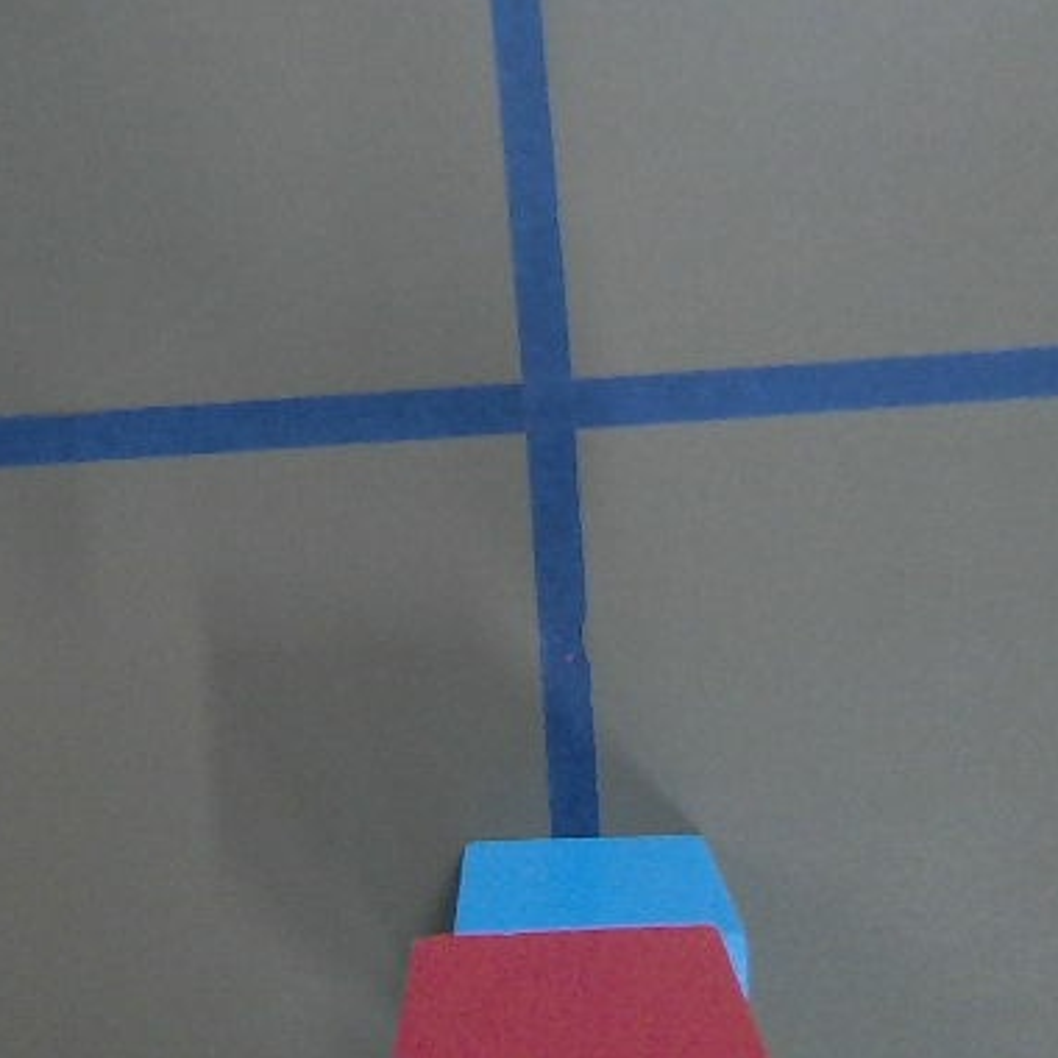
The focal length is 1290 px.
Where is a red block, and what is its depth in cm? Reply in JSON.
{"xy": [594, 995], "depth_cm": 15.8}
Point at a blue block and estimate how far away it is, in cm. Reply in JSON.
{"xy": [502, 897], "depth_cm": 23.1}
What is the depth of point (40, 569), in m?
0.254
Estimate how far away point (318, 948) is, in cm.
25.6
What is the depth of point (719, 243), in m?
0.256
